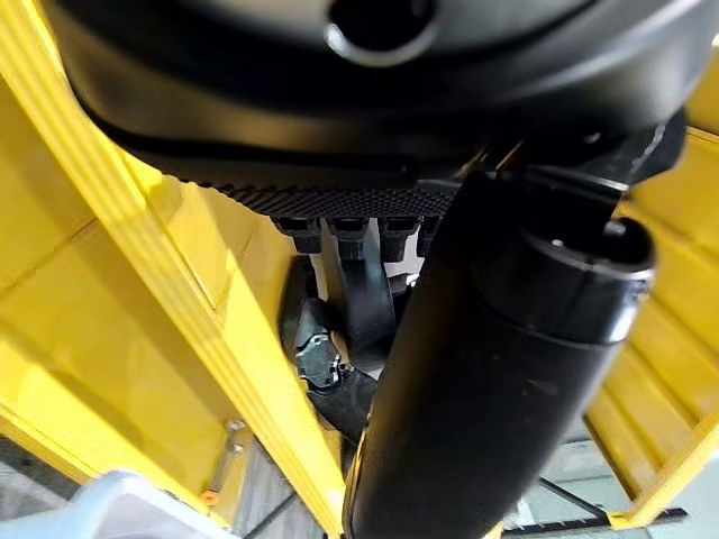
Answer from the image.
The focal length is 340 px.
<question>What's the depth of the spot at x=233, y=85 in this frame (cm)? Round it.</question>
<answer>5 centimetres</answer>
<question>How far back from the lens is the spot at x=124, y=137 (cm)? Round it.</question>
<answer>6 centimetres</answer>
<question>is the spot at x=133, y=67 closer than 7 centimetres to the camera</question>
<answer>yep</answer>
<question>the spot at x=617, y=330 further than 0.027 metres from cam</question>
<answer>yep</answer>
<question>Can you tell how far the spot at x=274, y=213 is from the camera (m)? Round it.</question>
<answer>0.09 metres</answer>
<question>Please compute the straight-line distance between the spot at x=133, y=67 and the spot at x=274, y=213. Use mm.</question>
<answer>45 millimetres</answer>
